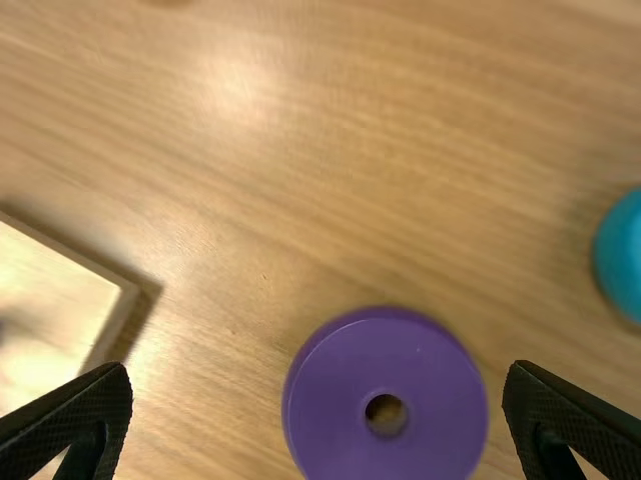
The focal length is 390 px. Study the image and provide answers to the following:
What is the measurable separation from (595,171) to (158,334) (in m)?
0.20

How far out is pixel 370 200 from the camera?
16.6 cm

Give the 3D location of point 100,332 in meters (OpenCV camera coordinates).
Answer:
(-0.084, 0.036, 0.151)

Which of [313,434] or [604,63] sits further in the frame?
[604,63]

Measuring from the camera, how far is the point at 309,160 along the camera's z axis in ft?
0.55

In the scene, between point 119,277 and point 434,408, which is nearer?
point 434,408

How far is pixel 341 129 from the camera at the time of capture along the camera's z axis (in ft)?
0.55

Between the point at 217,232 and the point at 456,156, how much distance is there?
107 mm

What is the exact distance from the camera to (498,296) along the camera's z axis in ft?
0.53

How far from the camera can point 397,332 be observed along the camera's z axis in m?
0.14

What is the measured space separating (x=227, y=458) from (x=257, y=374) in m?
0.04

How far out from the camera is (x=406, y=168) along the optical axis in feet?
0.55

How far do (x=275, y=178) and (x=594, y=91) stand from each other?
0.465 feet

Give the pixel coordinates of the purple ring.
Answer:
(351, 399)

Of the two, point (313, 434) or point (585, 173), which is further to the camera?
point (585, 173)

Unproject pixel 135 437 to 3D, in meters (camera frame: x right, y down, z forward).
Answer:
(-0.075, 0.083, 0.162)

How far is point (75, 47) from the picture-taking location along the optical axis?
0.18 metres

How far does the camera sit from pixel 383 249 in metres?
0.16
